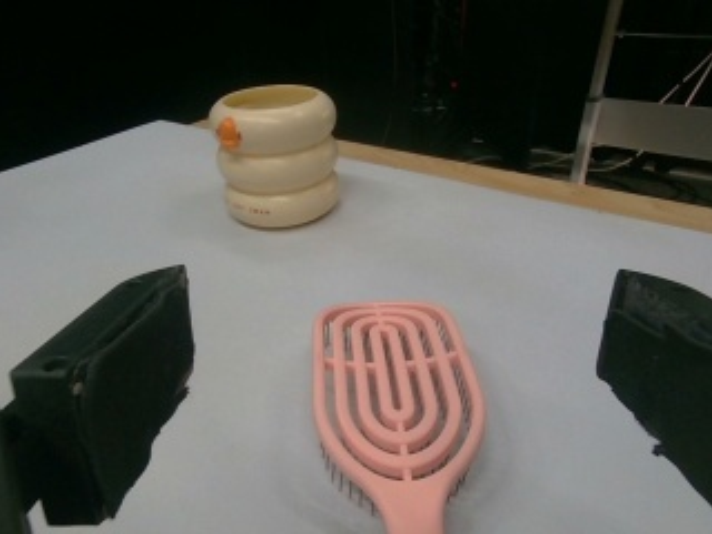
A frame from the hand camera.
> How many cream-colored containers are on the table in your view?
One
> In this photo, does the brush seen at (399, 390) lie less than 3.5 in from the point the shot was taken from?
No.
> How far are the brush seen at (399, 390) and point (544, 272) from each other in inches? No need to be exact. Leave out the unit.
7
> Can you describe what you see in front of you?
A pink hairbrush with an oval looped pattern lies bristles-down on a pale table, between two dark gripper fingers. Behind it to the left is a cream, ring-stacked container with a small orange detail. The background is mostly dark, with a metal frame and some cables on the right.
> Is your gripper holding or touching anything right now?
No, it's open and empty
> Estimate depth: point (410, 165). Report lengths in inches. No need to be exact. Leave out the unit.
22
